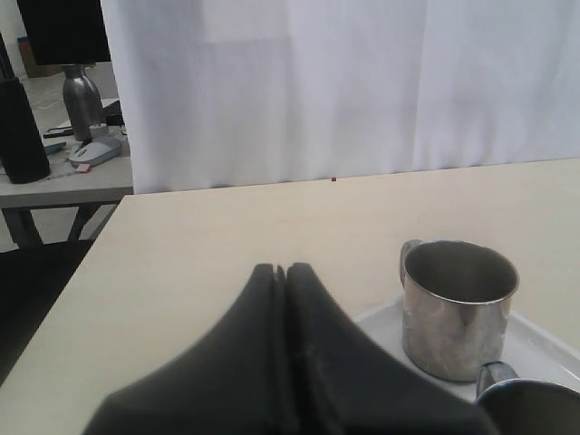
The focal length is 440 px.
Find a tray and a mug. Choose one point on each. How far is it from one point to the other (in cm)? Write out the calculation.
Tray: at (536, 353), depth ~ 37.1 cm
Mug: at (459, 285), depth ~ 37.9 cm
Difference in the image plane ~ 8.2 cm
Depth difference = 37.9 - 37.1 = 0.8 cm
Straight-line distance = sqrt(difference in the image plane**2 + depth difference**2) = sqrt(8.2**2 + 0.8**2) = 8.2 cm
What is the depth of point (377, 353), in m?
0.075
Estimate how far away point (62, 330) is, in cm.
44.9
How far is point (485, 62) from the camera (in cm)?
62.5
